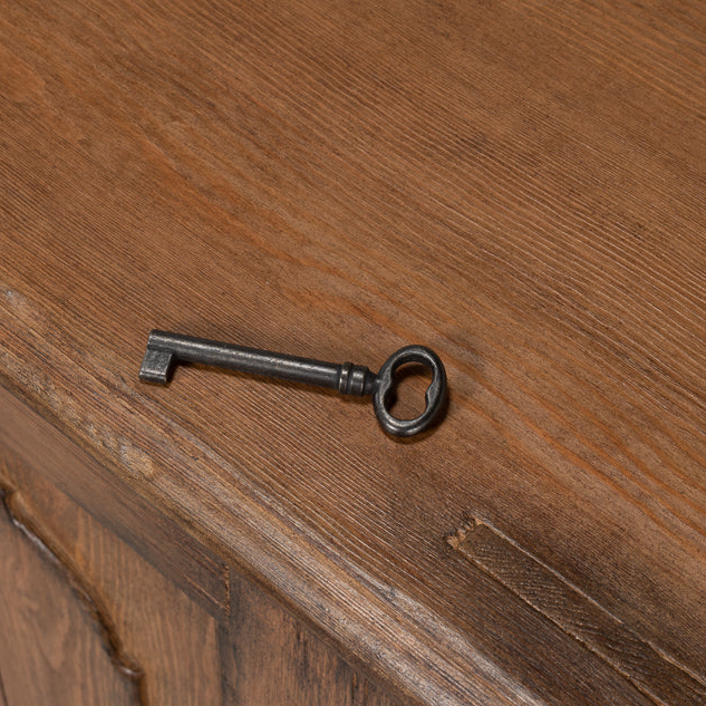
depth of the spot at (x=41, y=118)
In m, please. Round it. Digits only.
0.41
The skeleton key near (x=303, y=371) closer than 0.2 m to the lens? Answer yes or no.
No.
What's the range from the camera to the spot at (x=201, y=377)? In m, please. Round it. Digits only.
0.38
